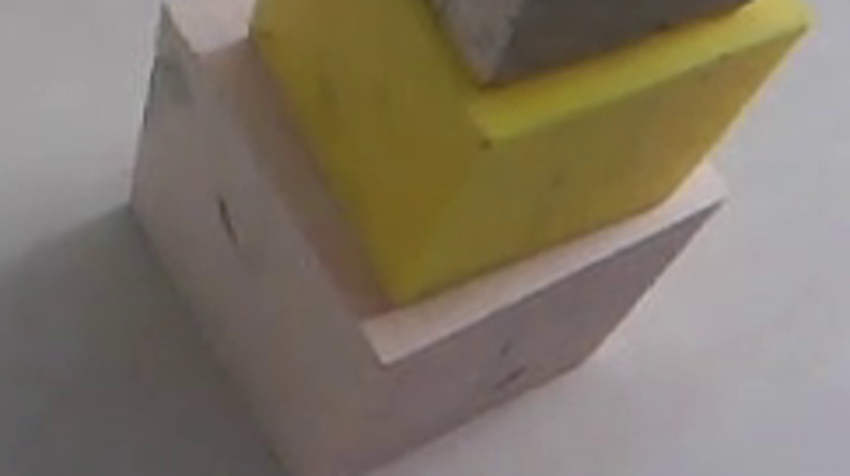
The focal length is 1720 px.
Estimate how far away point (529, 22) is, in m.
0.23
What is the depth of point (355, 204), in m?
0.30
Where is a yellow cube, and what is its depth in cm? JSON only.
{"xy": [459, 176], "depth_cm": 25.7}
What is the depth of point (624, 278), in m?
0.33
